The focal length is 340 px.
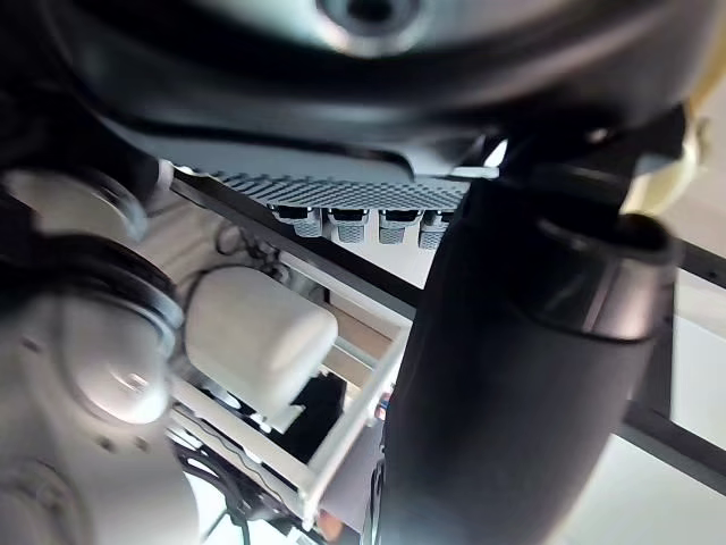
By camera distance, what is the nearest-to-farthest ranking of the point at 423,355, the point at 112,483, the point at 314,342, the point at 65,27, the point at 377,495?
the point at 65,27, the point at 423,355, the point at 377,495, the point at 112,483, the point at 314,342

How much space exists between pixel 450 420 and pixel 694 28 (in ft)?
0.185

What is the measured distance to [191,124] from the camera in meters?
0.047

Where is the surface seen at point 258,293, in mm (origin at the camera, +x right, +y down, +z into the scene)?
(-328, 16, 939)

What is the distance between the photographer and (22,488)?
4.04 inches

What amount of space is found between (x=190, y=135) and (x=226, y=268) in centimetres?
102.6

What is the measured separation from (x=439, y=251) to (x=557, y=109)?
0.091 feet

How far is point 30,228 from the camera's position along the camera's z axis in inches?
4.49

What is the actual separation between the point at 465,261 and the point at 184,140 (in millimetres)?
46

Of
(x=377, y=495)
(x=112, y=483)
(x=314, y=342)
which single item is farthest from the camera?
(x=314, y=342)

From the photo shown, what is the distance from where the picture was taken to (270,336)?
2.899 feet

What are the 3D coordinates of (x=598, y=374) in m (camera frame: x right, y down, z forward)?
(0.033, 0.013, 0.050)

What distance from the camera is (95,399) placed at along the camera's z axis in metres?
0.126

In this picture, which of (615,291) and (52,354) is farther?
(52,354)

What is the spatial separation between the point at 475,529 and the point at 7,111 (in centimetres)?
22.4

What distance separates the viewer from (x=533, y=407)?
53mm

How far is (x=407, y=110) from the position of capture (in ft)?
0.142

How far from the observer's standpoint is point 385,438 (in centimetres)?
7.2

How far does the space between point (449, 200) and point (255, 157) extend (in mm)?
39

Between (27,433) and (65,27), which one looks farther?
(27,433)

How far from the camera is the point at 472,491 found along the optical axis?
56mm

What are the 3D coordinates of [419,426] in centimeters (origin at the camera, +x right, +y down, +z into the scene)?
(0.8, 2.5, 6.0)
